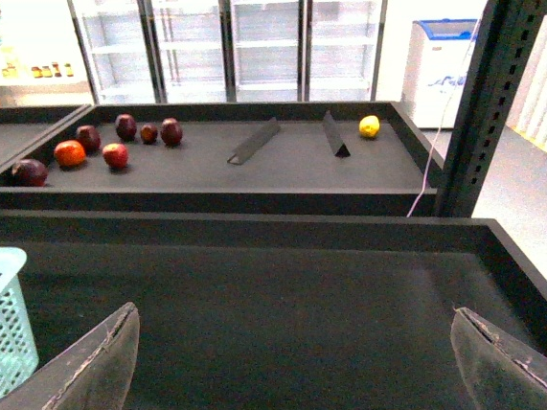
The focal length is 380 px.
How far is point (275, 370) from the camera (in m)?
0.555
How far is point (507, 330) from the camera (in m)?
0.605
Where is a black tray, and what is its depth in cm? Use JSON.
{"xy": [289, 328], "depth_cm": 62.4}
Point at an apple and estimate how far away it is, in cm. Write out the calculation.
Pixel: (125, 126)
Endpoints: (125, 114), (125, 141)
Size in pixels = 141 - 114 = 27 px
Real size ~ 9.6 cm
Distance from the camera = focal length * real size / size in pixels = 380 * 9.6 / 27 = 135.1 cm
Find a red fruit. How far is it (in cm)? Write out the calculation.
Pixel: (115, 153)
Endpoints: (102, 156), (127, 156)
Size in pixels = 127 - 102 = 25 px
Real size ~ 7.5 cm
Distance from the camera = focal length * real size / size in pixels = 380 * 7.5 / 25 = 114.0 cm
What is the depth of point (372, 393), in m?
0.514
